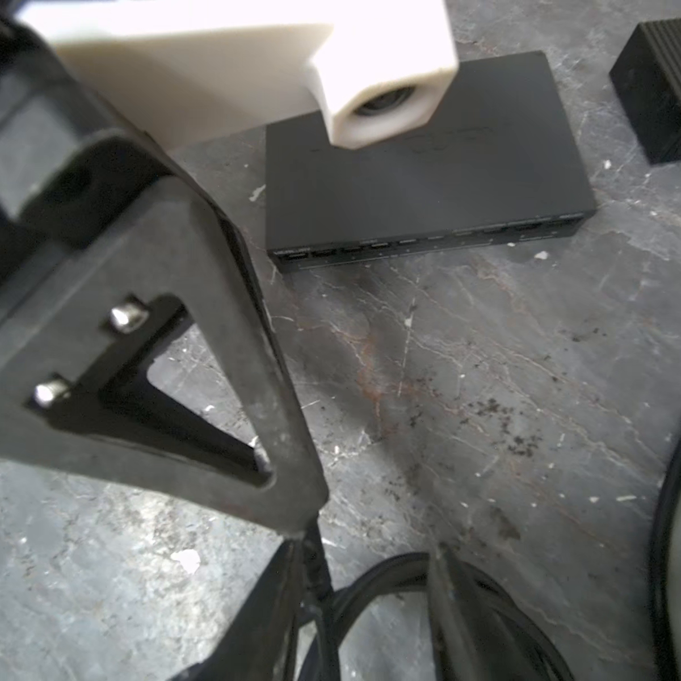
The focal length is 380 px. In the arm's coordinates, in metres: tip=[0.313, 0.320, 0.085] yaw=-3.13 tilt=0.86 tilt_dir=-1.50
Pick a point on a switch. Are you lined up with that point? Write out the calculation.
Switch: pixel (428, 177)
Going straight down, the gripper lands at: (372, 537)
Error right in the picture ≈ 0.031 m
Error up in the picture ≈ 0.156 m
Picture right, in the arm's axes = (cos(yaw), sin(yaw)) = (cos(-3.13), sin(-3.13)) = (-1.000, -0.012)
Picture up, in the arm's axes = (-sin(yaw), cos(yaw)) = (0.012, -1.000)
Move = error right × picture right + error up × picture up = 0.031 × (-1.000, -0.012) + 0.156 × (0.012, -1.000) = (-0.029, -0.156) m
Target = tip + move = (0.313, 0.320) + (-0.029, -0.156) = (0.284, 0.164) m
Length of the move = √((-0.029)² + (-0.156)²) = 0.159 m
Lined up (within 0.02 m)? 0.159 ≥ 0.02, so no
